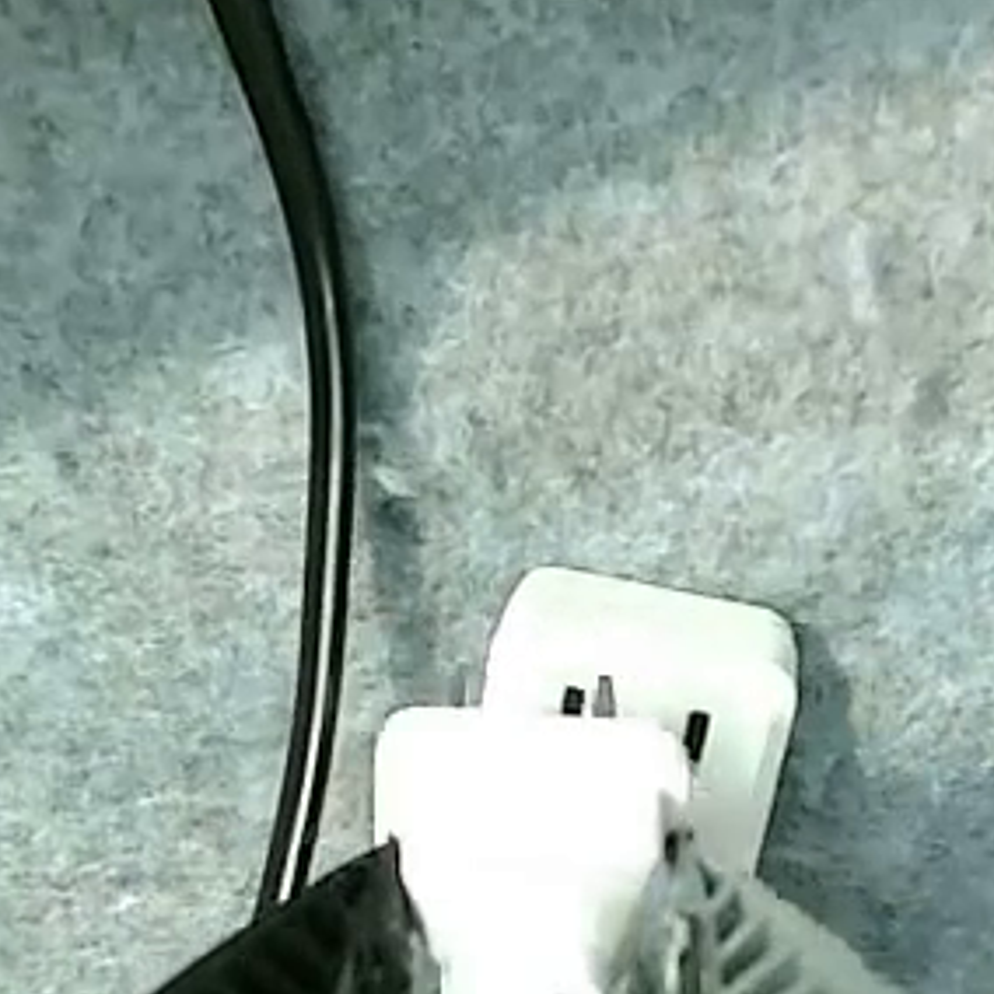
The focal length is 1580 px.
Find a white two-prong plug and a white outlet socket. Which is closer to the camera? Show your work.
White two-prong plug: at (512, 922), depth ~ 12.5 cm
White outlet socket: at (652, 663), depth ~ 15.7 cm
Compare the depths: 12.5 < 15.7
Closer to the camera: white two-prong plug
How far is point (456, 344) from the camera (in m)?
0.158
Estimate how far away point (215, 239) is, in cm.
15.5
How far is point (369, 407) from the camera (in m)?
0.160
